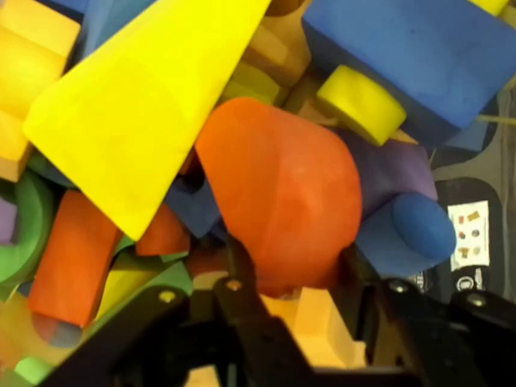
Prompt: For moving the yellow block at (365, 107) to the orange block at (70, 276), state the direction in the image: up or down.
Response: down

Prompt: Toward the orange block at (70, 276): does the yellow block at (365, 107) go closer to the camera or farther from the camera?
Response: farther

Prompt: In the image, to move the orange block at (70, 276) to the blue block at (437, 50), is the direction down or up?
Response: up

Prompt: which direction does the orange block at (70, 276) need to be dragged to reach the blue block at (437, 50), right or left?
Response: right

Prompt: Using the blue block at (437, 50) as the baseline, is the orange block at (70, 276) closer to the camera or farther from it?
Response: farther

Prompt: hey, quick one: which side does the yellow block at (365, 107) need to scoot toward to be centred horizontally in the picture?
Response: left

